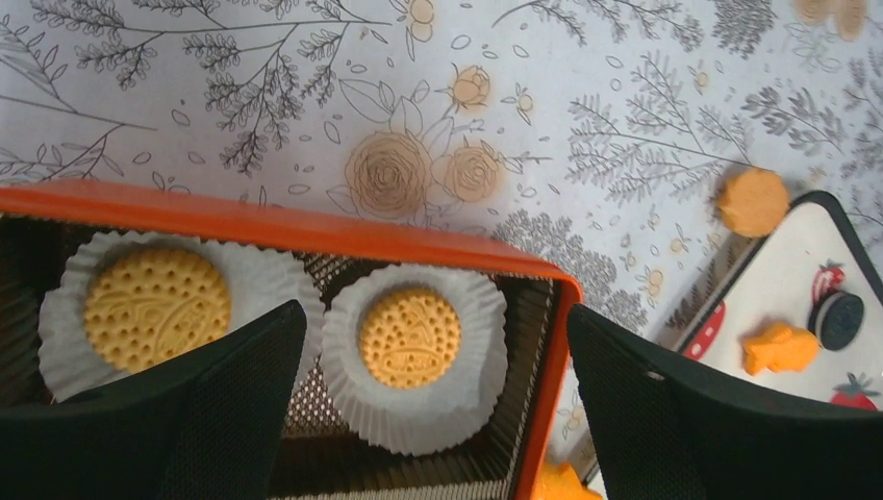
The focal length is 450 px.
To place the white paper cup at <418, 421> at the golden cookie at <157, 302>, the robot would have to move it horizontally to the left in the image.
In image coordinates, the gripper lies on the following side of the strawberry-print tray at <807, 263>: left.
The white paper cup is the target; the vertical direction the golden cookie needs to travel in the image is down.
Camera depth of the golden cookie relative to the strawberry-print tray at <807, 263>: closer.
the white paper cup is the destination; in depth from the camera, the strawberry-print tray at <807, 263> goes closer
